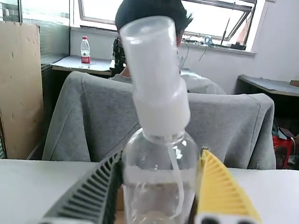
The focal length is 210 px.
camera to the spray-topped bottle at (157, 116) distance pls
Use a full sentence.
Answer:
The camera is separated from the spray-topped bottle at (157, 116) by 0.10 m.
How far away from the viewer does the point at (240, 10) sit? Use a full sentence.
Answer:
Measured from the camera, the point at (240, 10) is 1.99 m away.
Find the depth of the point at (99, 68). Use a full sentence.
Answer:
Looking through the camera, the point at (99, 68) is about 1.23 m away.
